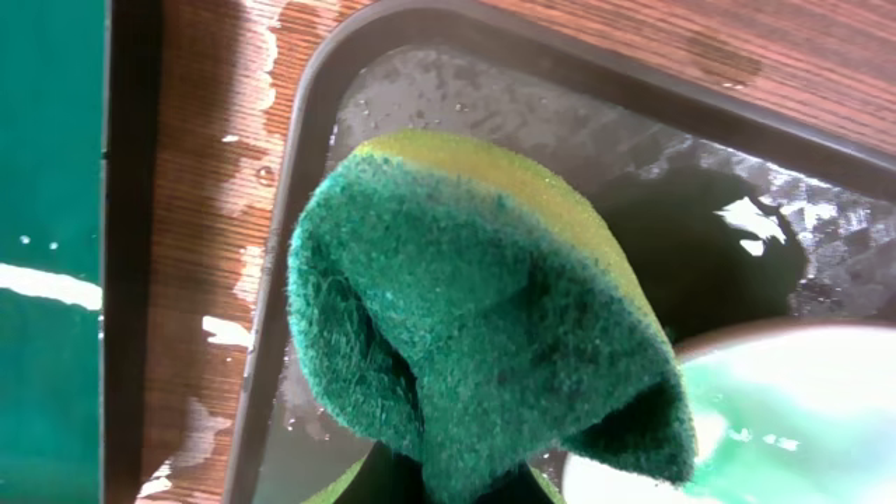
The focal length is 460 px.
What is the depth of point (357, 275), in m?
0.070
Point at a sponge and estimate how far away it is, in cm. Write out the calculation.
Position in the image: (486, 356)
Opposite edges: (291, 330), (642, 297)
Apparent span = √((642 - 291)² + (330 - 297)²) = 353 px
Actual span ≈ 5.6 cm
Distance from the camera = focal length × actual span / apparent span = 460 × 5.6 / 353 = 7.3 cm
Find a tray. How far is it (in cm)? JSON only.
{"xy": [742, 200], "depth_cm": 19.1}
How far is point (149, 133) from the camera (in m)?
0.163
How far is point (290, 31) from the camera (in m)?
0.159
